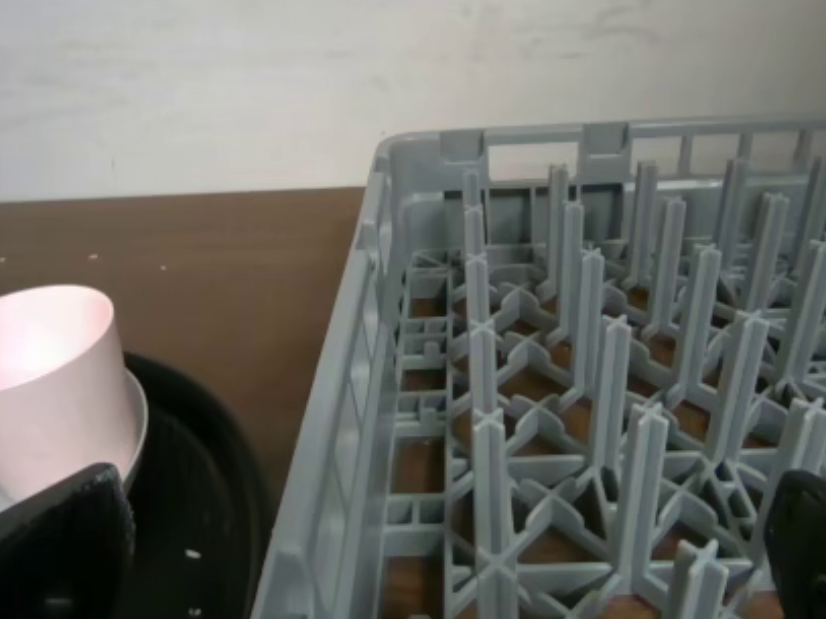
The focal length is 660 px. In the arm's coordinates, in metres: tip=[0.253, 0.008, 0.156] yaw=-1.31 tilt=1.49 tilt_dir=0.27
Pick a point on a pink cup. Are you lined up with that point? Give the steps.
Pink cup: at (29, 384)
Where the gripper would land if lowered straight down: below the picture
Gap right in the picture ≈ -0.169 m
Gap up in the picture ≈ 0.135 m
Picture right, in the arm's axes = (cos(yaw), sin(yaw)) = (cos(-1.31), sin(-1.31)) = (0.258, -0.966)
Picture up, in the arm's axes = (-sin(yaw), cos(yaw)) = (0.966, 0.258)
Move = gap right × picture right + gap up × picture up = -0.169 × (0.258, -0.966) + 0.135 × (0.966, 0.258) = (0.087, 0.198) m
Goal = tip + move = (0.253, 0.008) + (0.087, 0.198) = (0.340, 0.206) m
Distance to move = √(0.087² + 0.198²) = 0.216 m
Lined up (within 0.02 m)? 0.216 ≥ 0.02, so no
